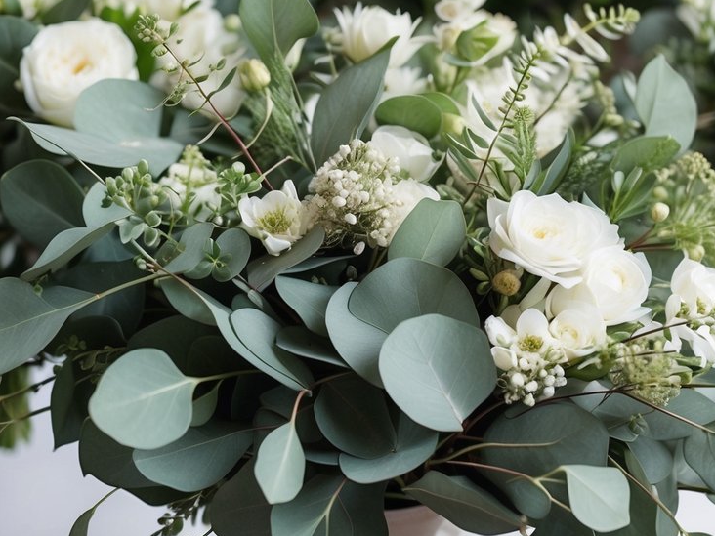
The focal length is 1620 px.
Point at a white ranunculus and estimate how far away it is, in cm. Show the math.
Location: (548, 234)
Edge pixels: (489, 224), (618, 244)
Apparent span = sqrt((618 - 489)**2 + (244 - 224)**2) = 131 px
True span ~ 5.8 cm
Distance = focal length * true span / apparent span = 1620 * 5.8 / 131 = 71.7 cm
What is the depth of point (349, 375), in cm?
73.5
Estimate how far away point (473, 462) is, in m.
0.736
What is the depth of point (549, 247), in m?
0.711
